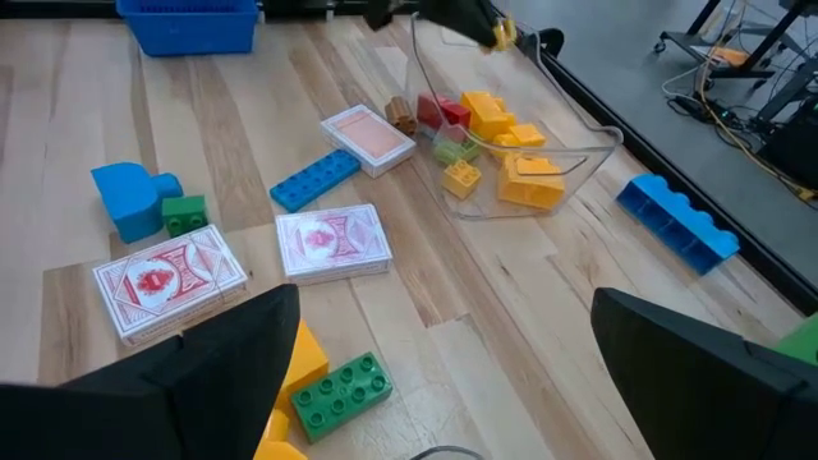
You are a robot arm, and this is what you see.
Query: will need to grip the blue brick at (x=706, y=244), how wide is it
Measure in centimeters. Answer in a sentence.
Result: The blue brick at (x=706, y=244) measures 4.8 centimetres across.
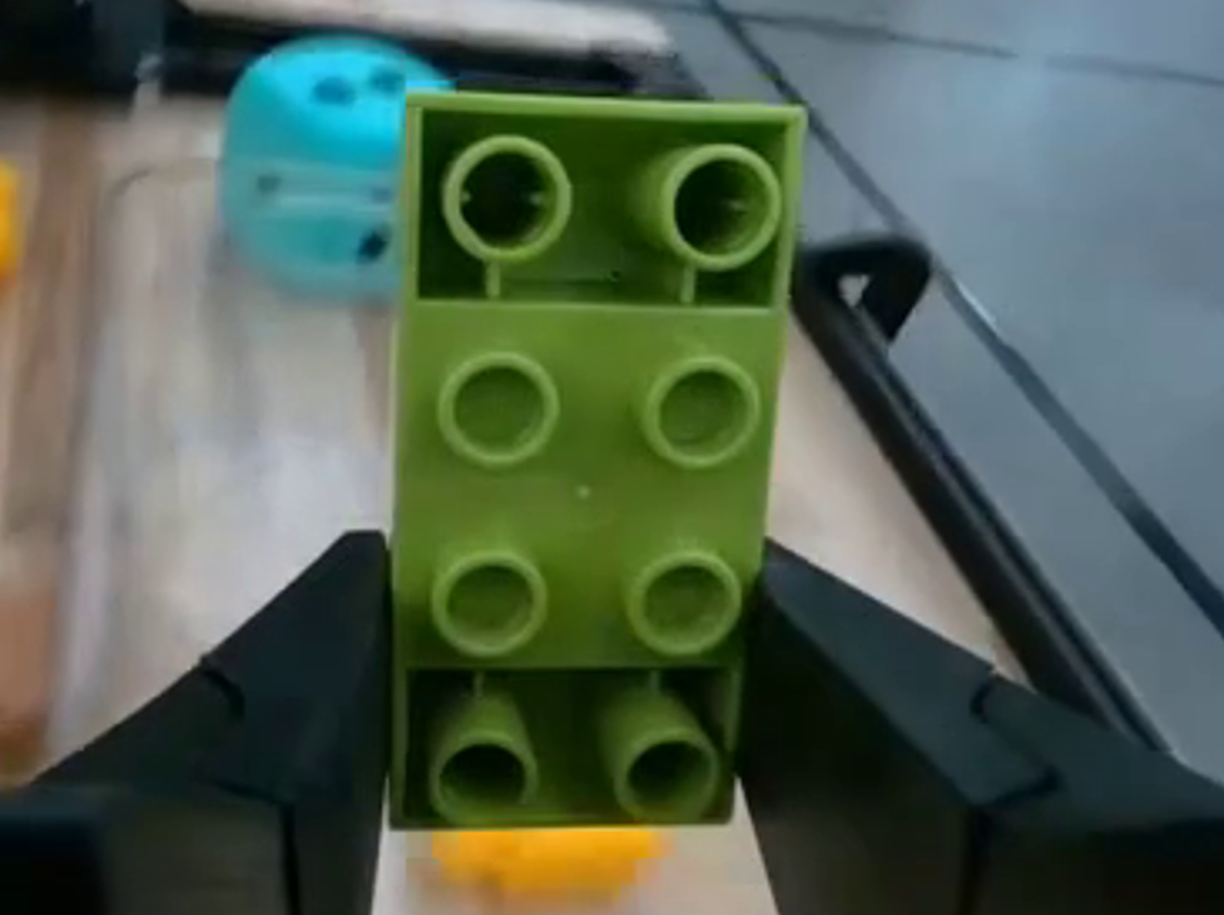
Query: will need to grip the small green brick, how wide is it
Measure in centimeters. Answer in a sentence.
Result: The small green brick measures 3.2 centimetres across.
